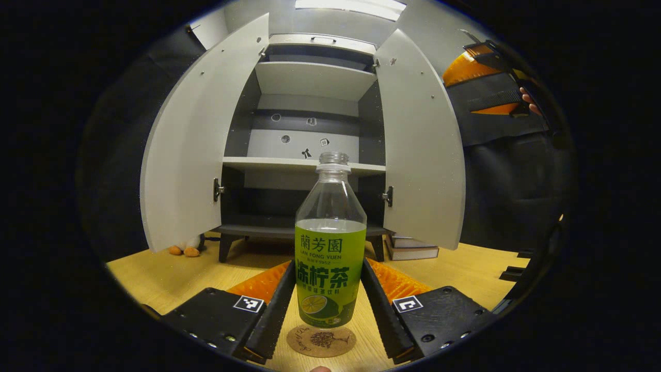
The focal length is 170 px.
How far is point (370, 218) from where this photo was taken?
1.708 feet

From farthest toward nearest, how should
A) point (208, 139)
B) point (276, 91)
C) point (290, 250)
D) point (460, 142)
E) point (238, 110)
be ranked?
point (276, 91) → point (290, 250) → point (238, 110) → point (208, 139) → point (460, 142)

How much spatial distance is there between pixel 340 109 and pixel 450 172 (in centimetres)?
61.2

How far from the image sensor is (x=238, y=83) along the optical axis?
308mm

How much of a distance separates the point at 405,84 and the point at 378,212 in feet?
1.376

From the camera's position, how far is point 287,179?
1.941 ft

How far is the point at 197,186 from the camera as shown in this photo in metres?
0.222

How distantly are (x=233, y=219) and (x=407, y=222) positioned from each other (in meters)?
0.460

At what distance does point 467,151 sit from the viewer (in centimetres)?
71.3

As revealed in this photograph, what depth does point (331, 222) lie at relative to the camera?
0.367 ft

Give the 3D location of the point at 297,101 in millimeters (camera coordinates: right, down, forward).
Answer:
(-147, -448, 645)

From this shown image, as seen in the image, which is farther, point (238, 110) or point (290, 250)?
point (290, 250)

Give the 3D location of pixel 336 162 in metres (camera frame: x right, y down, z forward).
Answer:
(0.005, -0.024, 0.131)

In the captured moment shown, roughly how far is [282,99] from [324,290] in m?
0.790

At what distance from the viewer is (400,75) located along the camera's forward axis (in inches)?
12.71

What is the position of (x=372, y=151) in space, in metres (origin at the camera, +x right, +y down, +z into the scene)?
(0.153, -0.151, 0.568)

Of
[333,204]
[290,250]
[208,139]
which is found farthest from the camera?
[290,250]

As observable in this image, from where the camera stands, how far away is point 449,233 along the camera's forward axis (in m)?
0.220

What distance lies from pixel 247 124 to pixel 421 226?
67.0 centimetres

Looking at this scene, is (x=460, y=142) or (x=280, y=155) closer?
(x=460, y=142)

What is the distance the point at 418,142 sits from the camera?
12.20 inches

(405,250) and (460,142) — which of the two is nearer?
(460,142)

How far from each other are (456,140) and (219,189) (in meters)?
0.478
